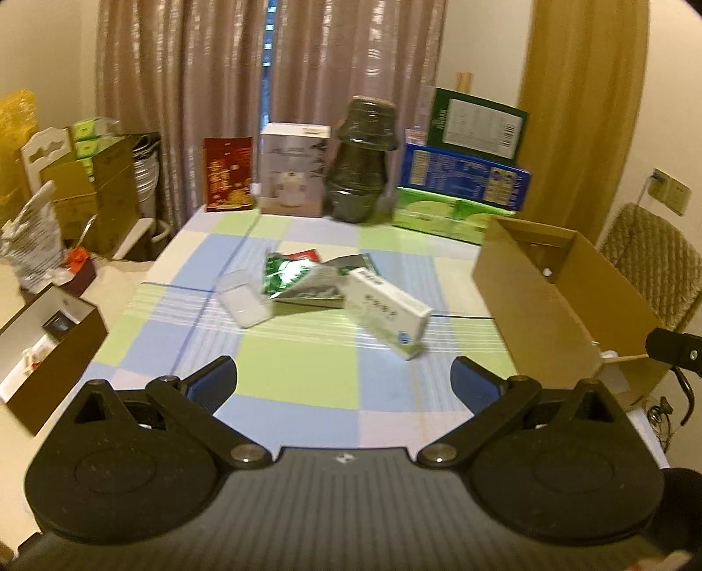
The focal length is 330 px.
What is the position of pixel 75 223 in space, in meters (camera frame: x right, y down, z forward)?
(-0.955, -0.200, 0.861)

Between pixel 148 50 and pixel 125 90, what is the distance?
0.264 metres

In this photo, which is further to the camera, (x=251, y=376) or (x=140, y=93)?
(x=140, y=93)

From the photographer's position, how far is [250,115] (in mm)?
1409

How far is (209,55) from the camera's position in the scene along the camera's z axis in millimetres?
1187

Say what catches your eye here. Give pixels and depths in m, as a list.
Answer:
- cardboard box (556, 302): 0.325 m

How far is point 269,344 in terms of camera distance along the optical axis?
1.307ft

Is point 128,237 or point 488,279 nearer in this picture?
point 488,279

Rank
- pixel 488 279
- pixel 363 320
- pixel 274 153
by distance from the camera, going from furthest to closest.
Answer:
pixel 274 153, pixel 488 279, pixel 363 320

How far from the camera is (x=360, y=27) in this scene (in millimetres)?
1193

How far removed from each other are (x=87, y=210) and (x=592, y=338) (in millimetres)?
1437

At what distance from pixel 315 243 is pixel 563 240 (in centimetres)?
48.1

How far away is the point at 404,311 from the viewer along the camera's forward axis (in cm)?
38.3

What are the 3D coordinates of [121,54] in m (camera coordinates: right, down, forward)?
(-1.186, -1.197, 1.116)

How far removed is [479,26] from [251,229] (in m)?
1.060

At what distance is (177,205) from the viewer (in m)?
1.558

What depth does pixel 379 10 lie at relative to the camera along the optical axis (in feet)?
3.703

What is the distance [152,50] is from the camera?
112.2cm
